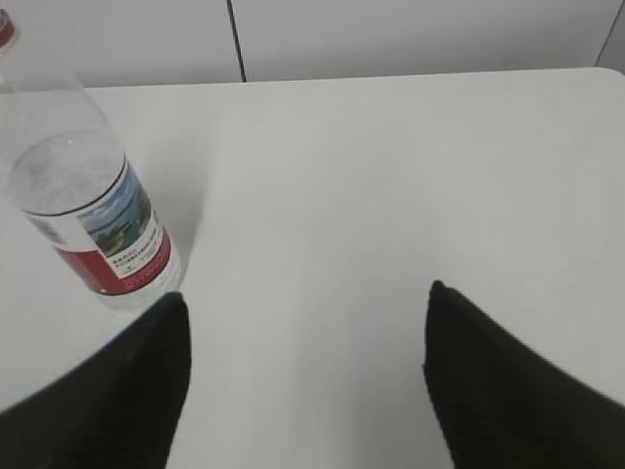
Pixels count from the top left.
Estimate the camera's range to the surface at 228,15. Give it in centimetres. 46.5 cm.
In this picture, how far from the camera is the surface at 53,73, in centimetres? 23.3 cm.
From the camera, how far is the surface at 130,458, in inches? 3.2 in.
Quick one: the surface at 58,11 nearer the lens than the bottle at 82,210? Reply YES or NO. NO.
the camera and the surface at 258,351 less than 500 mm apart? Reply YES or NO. YES.
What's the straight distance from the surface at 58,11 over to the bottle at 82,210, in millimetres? 305 mm.
